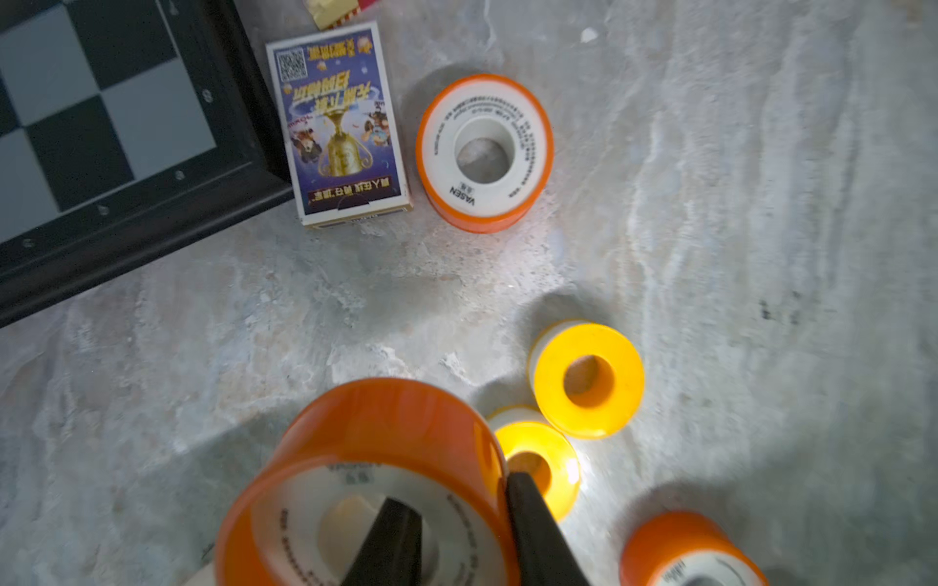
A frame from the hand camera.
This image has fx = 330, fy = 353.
the card pack aperture needed (cm) = 6
range to the card pack (cm) = 18
